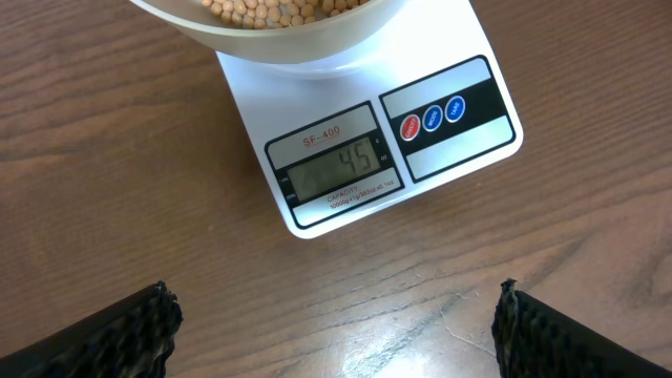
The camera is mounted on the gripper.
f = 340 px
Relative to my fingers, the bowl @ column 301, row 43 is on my left.
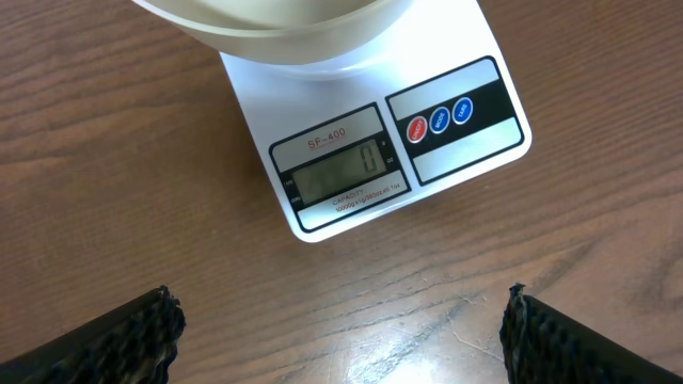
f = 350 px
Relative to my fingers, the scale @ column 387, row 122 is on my right.
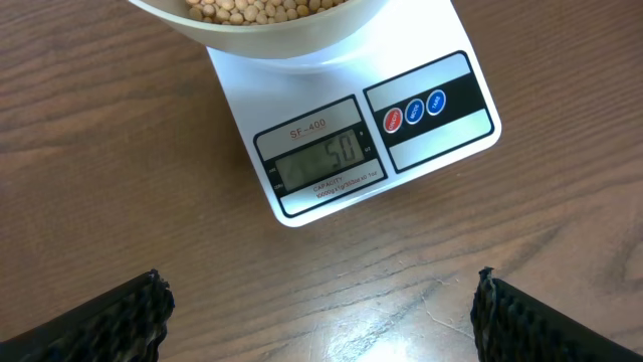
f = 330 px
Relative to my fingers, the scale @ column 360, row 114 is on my right.
